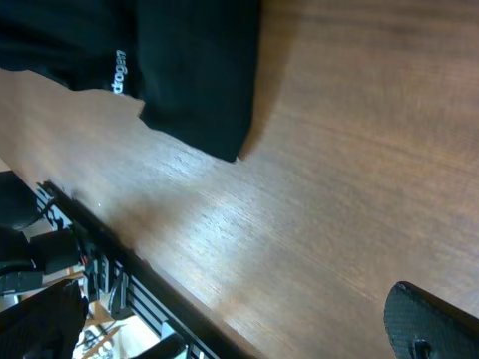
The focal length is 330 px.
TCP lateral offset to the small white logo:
Left by 113 mm.
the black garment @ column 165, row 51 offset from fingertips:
Left by 61 mm, up by 56 mm and forward by 224 mm.
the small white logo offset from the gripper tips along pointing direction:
266 mm.
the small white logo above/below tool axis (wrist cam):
Up by 49 mm.
